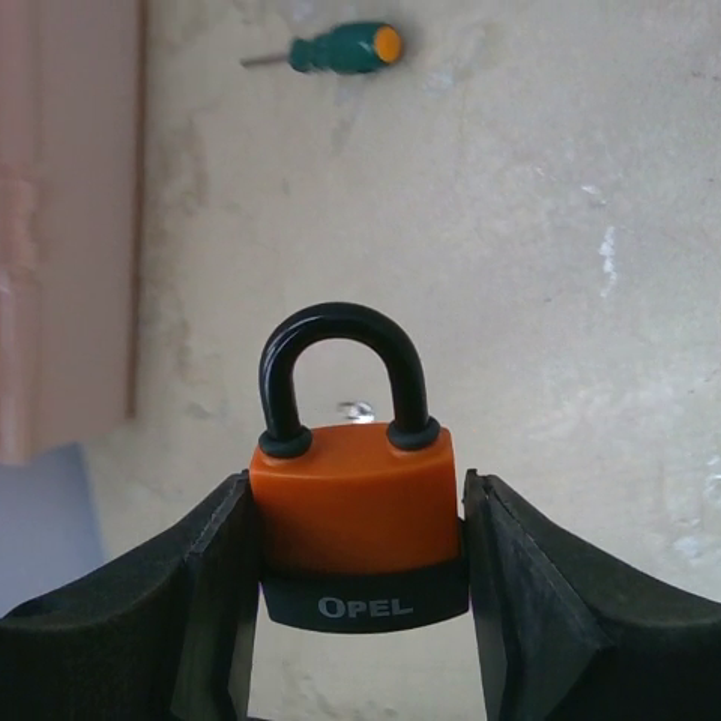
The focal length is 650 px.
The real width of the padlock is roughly 4 cm.
